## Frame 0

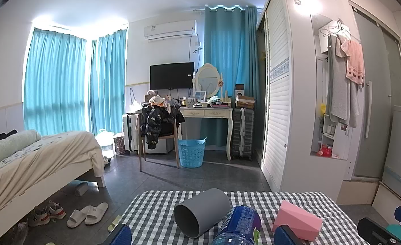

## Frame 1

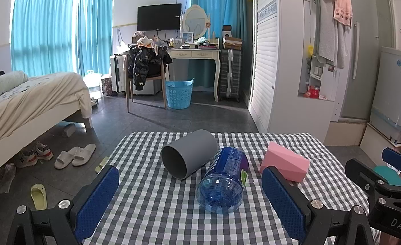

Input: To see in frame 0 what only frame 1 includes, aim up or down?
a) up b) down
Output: b
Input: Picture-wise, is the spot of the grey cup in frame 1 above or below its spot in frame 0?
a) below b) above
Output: b
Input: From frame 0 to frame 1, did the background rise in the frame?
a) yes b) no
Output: a
